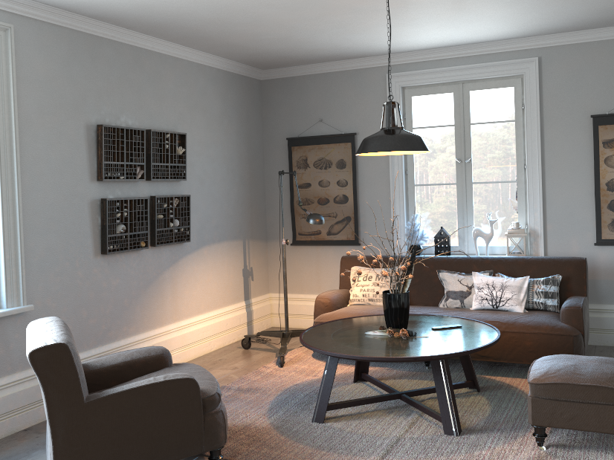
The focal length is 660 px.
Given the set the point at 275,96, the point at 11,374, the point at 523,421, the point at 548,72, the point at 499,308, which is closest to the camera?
the point at 523,421

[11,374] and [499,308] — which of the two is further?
[499,308]

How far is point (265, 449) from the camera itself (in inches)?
147

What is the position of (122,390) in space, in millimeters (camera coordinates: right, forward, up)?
(-871, 3189, -757)

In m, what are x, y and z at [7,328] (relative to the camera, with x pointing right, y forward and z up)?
(-1.87, 4.24, -0.61)

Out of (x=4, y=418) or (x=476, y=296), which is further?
(x=476, y=296)

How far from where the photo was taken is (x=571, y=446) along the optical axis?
3.52m

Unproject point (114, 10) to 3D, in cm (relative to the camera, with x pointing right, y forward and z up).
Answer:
(-134, 458, 152)

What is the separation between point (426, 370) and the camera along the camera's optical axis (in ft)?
16.8

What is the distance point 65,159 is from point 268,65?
2.68 m

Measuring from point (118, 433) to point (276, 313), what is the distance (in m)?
3.97

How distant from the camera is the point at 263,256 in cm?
708

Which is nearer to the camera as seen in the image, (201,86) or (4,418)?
(4,418)

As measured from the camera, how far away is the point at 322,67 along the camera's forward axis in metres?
6.68

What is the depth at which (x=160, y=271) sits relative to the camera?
5.57m

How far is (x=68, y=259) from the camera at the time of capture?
468 centimetres

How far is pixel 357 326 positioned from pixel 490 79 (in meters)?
2.87

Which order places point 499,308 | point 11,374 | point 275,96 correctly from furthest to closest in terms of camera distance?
point 275,96
point 499,308
point 11,374

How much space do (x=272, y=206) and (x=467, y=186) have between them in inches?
82.7

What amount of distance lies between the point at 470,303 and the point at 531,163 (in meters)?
1.48

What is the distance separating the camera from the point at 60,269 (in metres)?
4.62

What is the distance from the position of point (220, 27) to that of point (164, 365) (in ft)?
8.74

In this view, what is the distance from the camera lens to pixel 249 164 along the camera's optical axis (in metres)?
6.83
